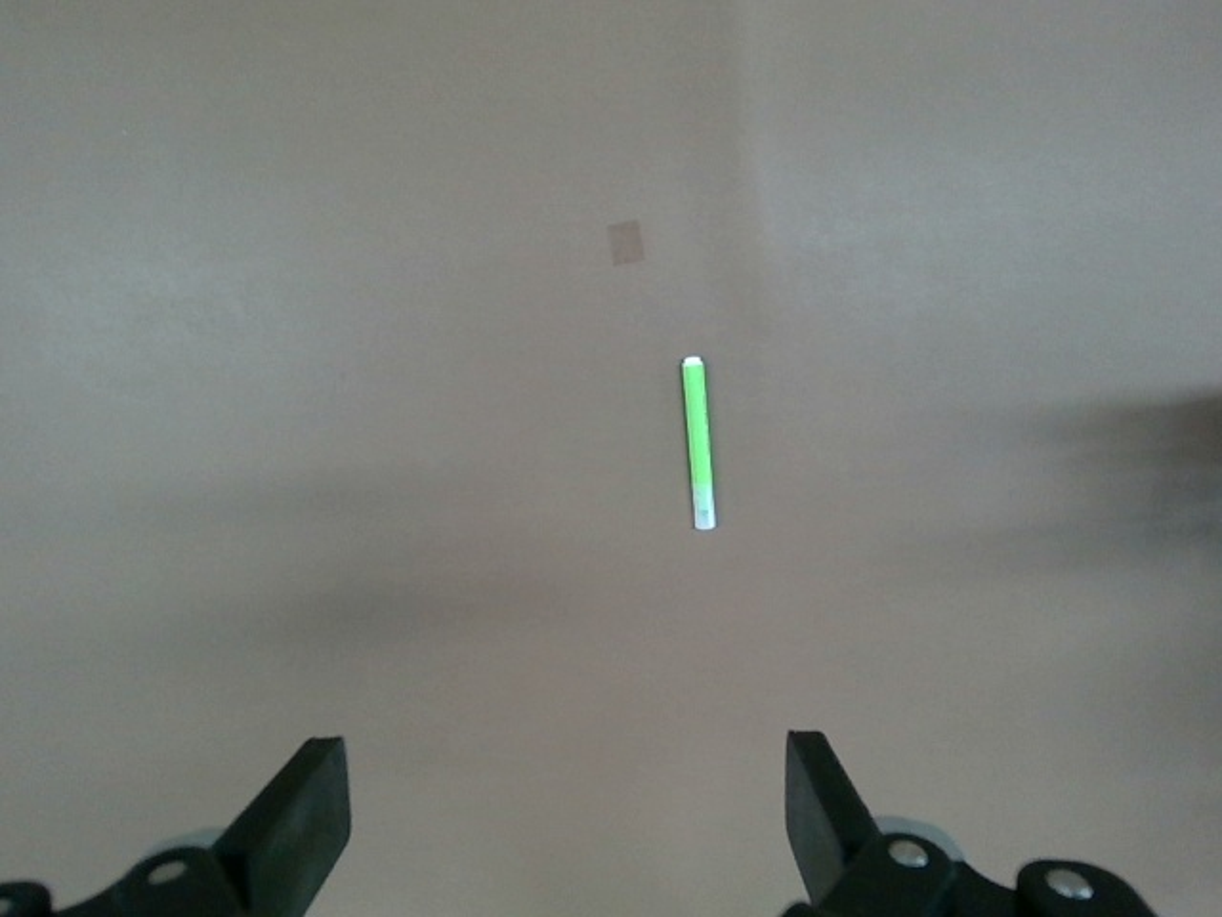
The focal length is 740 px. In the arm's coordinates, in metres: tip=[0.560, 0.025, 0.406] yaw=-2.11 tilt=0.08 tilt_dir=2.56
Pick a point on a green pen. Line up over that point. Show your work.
Green pen: at (697, 444)
Spot straight below the gripper: (605, 454)
Offset right in the picture ≈ 0.071 m
Offset up in the picture ≈ 0.008 m
Picture right, in the arm's axes = (cos(yaw), sin(yaw)) = (cos(-2.11), sin(-2.11)) = (-0.513, -0.858)
Picture up, in the arm's axes = (-sin(yaw), cos(yaw)) = (0.858, -0.513)
Move = offset right * picture right + offset up * picture up = 0.071 * (-0.513, -0.858) + 0.008 * (0.858, -0.513) = (-0.030, -0.065) m
New position = tip + move = (0.560, 0.025) + (-0.030, -0.065) = (0.530, -0.040) m
Distance to move = sqrt((-0.030)^2 + (-0.065)^2) = 0.072 m
Lined up before the move (within 0.02 m)? 0.072 >= 0.02, so no
